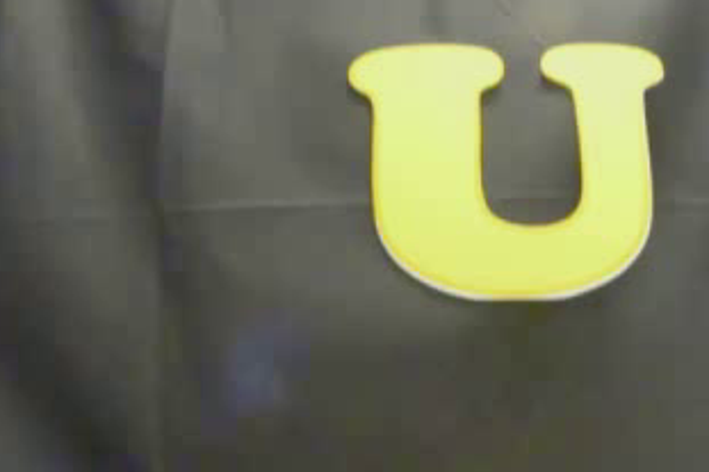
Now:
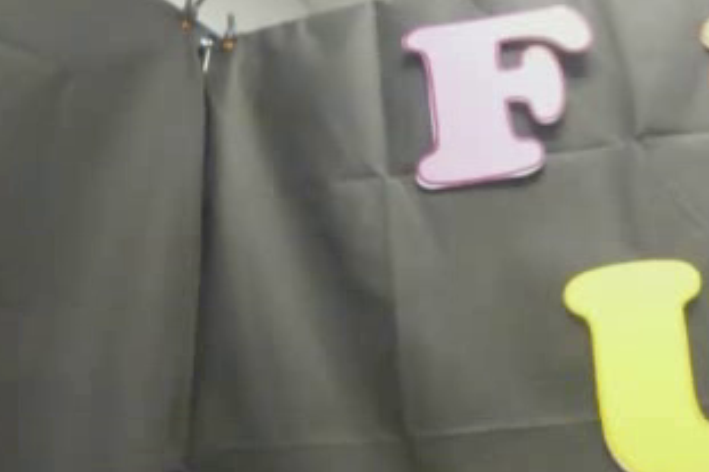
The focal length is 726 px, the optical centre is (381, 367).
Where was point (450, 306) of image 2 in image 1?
[219, 86]
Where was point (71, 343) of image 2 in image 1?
out of view
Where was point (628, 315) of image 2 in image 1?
[416, 96]
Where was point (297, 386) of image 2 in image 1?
[50, 170]
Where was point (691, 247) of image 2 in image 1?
[500, 39]
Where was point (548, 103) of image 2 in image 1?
out of view
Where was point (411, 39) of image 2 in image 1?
out of view
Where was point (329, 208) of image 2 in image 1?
out of view
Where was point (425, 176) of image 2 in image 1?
out of view
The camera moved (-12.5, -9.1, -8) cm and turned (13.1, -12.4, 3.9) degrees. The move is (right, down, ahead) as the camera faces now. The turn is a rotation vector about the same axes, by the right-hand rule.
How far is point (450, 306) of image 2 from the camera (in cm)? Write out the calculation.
Same point in image 1: (219, 86)
Lens distortion: too large to triangulate
Estimated depth ≈ 99.6 cm
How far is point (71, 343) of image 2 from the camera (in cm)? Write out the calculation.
Same point in image 1: out of view, so can't triangulate
Estimated depth ≈ 89.5 cm
